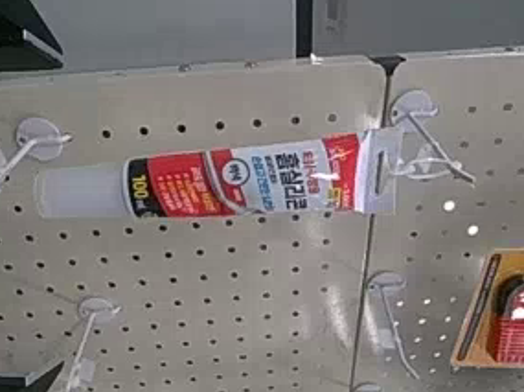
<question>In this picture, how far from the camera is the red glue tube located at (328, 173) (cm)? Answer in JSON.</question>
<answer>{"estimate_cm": 22.2}</answer>
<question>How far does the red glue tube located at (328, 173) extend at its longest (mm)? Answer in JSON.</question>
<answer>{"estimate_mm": 204}</answer>
